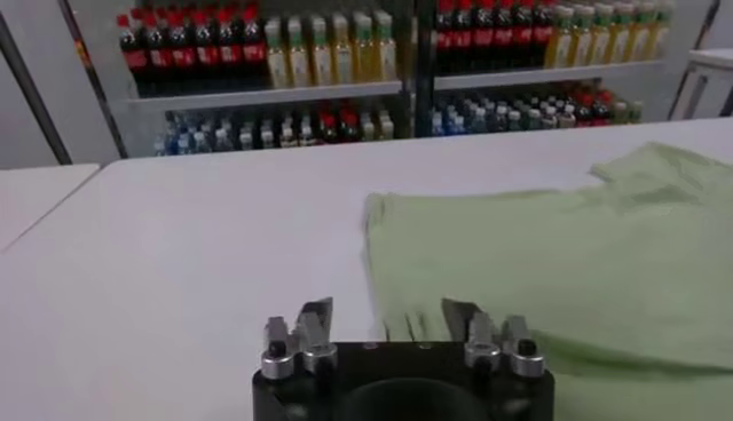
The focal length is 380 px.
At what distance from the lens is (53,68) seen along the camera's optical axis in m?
1.65

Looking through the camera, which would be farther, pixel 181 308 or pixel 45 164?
pixel 45 164

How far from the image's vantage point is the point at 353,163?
0.57m

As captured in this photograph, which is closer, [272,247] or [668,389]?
[668,389]

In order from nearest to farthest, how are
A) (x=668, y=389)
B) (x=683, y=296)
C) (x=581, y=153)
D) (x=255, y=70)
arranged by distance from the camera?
(x=668, y=389), (x=683, y=296), (x=581, y=153), (x=255, y=70)

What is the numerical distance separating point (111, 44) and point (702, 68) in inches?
73.46

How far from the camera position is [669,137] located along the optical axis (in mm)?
624

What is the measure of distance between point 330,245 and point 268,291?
85 mm

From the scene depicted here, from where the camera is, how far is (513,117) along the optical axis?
139.6cm

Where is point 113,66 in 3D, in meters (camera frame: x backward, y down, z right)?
(-1.190, -0.476, -0.803)

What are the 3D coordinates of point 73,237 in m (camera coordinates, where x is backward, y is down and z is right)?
(-0.427, 0.024, -0.334)

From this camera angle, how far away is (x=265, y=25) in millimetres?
1193

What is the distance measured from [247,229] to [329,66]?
95.0 centimetres

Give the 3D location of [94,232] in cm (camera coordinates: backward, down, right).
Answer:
(-43.3, 1.9, -31.5)

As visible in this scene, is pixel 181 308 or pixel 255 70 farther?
pixel 255 70

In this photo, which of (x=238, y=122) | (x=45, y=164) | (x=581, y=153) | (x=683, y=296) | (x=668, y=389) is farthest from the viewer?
(x=45, y=164)

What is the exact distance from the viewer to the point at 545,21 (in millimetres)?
1265

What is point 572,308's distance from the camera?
320 mm

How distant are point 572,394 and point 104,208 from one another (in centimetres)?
54.1

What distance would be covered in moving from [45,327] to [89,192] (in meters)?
0.26

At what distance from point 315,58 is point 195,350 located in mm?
1115

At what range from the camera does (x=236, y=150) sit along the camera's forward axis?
1359 millimetres

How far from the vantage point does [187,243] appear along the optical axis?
41.3cm
